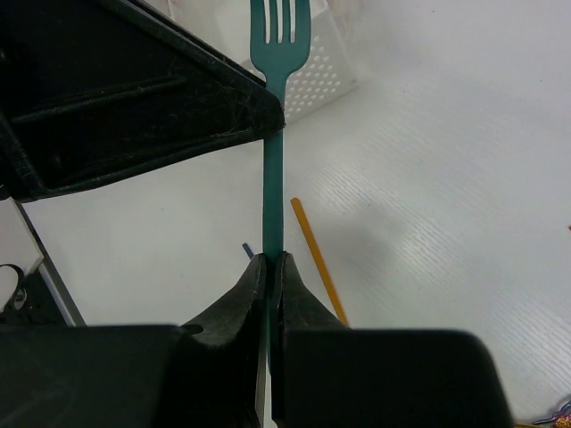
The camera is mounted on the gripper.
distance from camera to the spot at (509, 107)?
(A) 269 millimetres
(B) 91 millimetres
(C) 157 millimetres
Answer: A
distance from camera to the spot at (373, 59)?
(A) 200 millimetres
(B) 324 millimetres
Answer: B
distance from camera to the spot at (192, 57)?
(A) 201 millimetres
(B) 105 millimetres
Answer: B
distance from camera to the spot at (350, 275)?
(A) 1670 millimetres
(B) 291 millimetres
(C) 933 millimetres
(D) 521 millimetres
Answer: B
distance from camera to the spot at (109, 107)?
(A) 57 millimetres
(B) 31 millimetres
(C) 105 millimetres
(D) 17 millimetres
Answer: C
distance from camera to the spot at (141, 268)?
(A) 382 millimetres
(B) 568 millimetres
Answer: A
